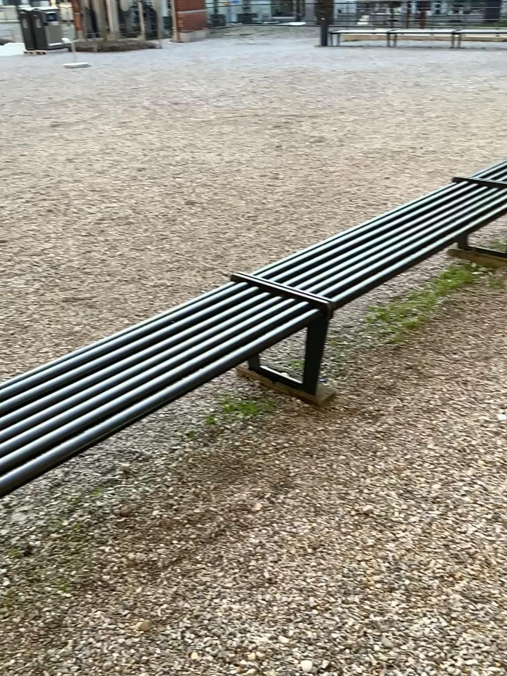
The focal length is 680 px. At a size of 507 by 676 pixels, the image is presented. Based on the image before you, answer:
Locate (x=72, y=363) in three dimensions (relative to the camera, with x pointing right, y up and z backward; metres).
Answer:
(-0.63, -0.09, -2.38)

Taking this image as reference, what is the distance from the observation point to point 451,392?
9.66 ft

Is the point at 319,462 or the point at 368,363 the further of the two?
the point at 368,363

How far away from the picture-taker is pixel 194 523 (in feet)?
7.46

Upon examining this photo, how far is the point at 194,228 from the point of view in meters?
4.96

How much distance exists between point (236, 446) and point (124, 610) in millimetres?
856

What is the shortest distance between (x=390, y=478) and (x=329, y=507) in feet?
0.91

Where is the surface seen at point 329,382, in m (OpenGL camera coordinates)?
(0.34, -0.20, -3.06)

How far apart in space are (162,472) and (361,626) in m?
0.97

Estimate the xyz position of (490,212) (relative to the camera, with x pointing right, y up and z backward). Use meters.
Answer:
(1.41, 0.75, -4.07)

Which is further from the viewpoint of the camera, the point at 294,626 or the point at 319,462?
the point at 319,462

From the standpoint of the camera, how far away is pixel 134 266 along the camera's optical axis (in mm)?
4456

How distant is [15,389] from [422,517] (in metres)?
1.40

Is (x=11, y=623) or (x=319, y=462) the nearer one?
(x=11, y=623)

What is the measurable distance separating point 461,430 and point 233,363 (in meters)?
0.97

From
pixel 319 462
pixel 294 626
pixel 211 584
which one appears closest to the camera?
pixel 294 626

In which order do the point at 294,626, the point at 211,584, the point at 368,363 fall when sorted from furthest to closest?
the point at 368,363, the point at 211,584, the point at 294,626

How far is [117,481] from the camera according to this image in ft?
8.13

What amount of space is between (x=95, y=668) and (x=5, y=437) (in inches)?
26.6

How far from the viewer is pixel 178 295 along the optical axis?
13.5 feet

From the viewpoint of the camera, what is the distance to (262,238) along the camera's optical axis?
478cm

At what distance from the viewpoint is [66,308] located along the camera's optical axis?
397 cm

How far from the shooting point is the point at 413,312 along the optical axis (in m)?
3.69
